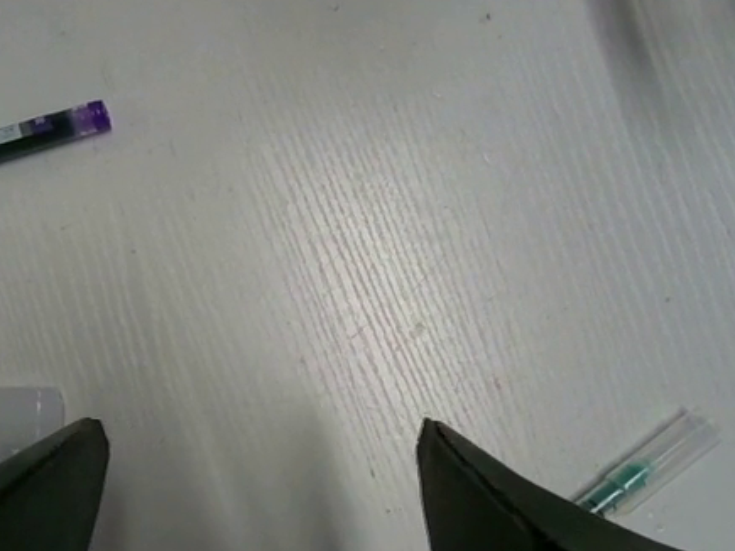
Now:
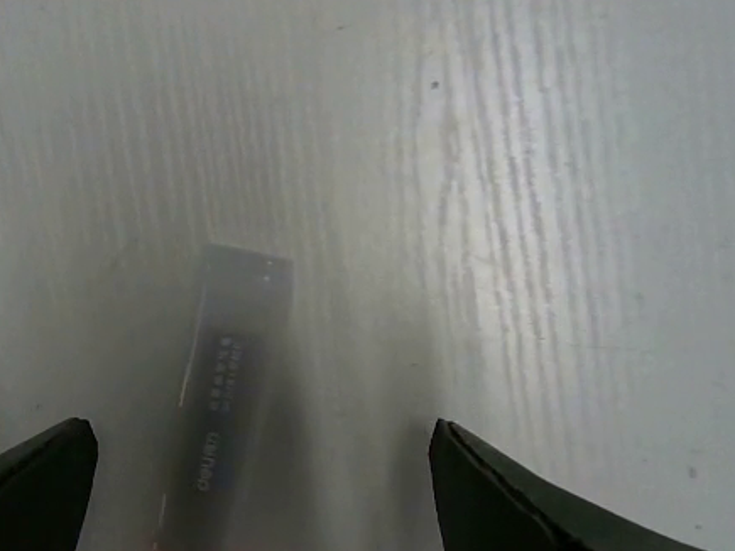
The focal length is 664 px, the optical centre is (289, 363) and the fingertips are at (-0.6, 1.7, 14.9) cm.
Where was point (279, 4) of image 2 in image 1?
[19, 220]
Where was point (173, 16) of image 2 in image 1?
out of view
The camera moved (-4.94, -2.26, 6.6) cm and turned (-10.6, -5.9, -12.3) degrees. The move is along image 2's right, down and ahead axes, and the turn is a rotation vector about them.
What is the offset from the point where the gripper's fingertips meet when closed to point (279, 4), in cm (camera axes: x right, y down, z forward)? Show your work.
Same point in image 1: (19, 220)
Lens distortion: small
Without the rotation = (19, 220) rotated by (10.6, 5.9, 12.3) degrees = (131, 43)
Disparity in x = 131 − 279 = -148 px
Pixels from centre = 131 − 289 = -158 px
Depth = (focal length × move right − pixels from centre × move ahead) ÷ disparity = (664 × (-4.94) − (-158) × 6.6) ÷ (-148) = (-3280.16 − (-1042.8)) ÷ (-148) = -2237.36 ÷ (-148) = 15.1 cm
Right of the camera = (x − centre x) × depth ÷ focal length = (279 − 289) × 15.1 ÷ 664 = -0.2 cm
Down from the camera = (y − centre y) × depth ÷ focal length = (4 − 363) × 15.1 ÷ 664 = -8.2 cm
Offset = (right, down, depth) − fingertips = (-0.2, -8.2, 15.1) − (-0.6, 1.7, 14.9) = (0.4, -9.9, 0.2) cm
Would the fingertips close on that exact spot? no
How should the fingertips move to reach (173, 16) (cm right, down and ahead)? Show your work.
Same point in image 1: out of view, so can't triangulate
Estimated depth ≈ 15.2 cm
Right of the camera = (x − centre x) × depth ÷ focal length = (173 − 289) × 15.2 ÷ 664 = -2.7 cm
Down from the camera = (y − centre y) × depth ÷ focal length = (16 − 363) × 15.2 ÷ 664 = -7.9 cm
Offset = (right, down, depth) − fingertips = (-2.7, -7.9, 15.2) − (-0.6, 1.7, 14.9) = (-2.1, -9.6, 0.3) cm
Would the fingertips close on that exact spot? no
